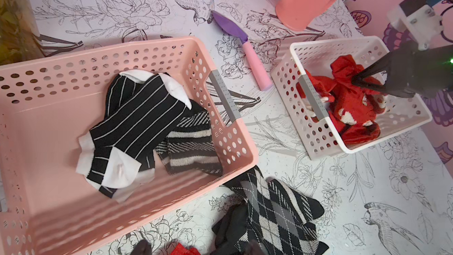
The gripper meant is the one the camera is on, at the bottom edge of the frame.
**Homework: given the wrist camera view, must the robot's hand move up or down to point directly at the pink basket at (82, 64)? Tell me briefly.**
Shift up.

**For alignment with the pink basket at (82, 64), what lateral step should the arm take in centimeters? Tell me briefly.**
Roughly 15.4 cm left for the pink basket at (82, 64).

